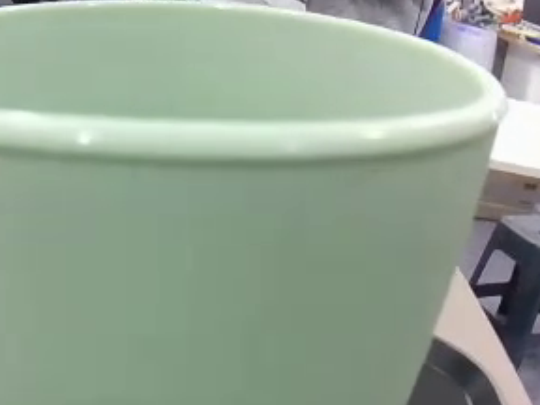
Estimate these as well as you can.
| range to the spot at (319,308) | 61 mm |
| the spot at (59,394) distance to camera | 60 mm |
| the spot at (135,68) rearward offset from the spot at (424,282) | 50 mm |
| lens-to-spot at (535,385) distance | 2075 mm |
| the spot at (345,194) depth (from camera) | 56 mm |
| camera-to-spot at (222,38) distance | 120 mm |
